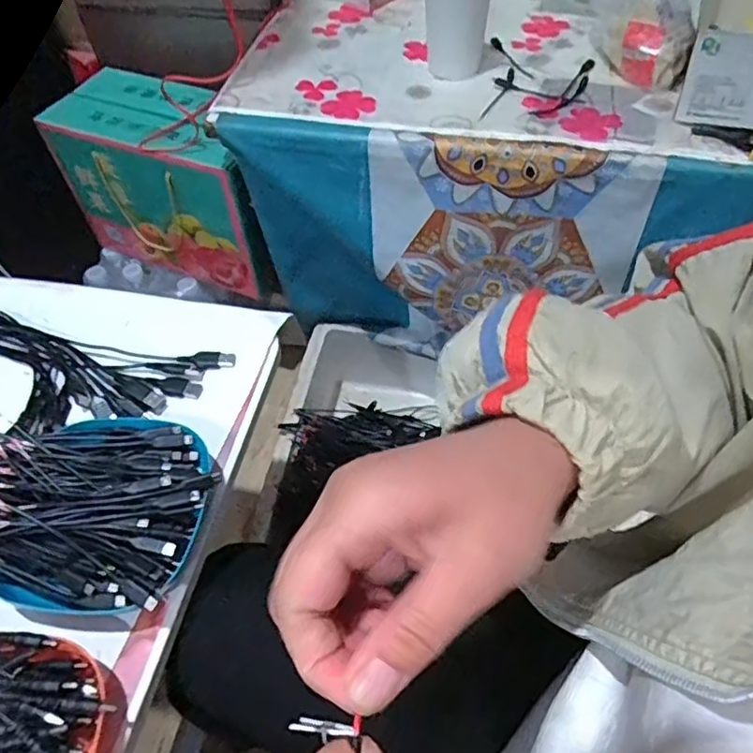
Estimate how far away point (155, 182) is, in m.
0.878
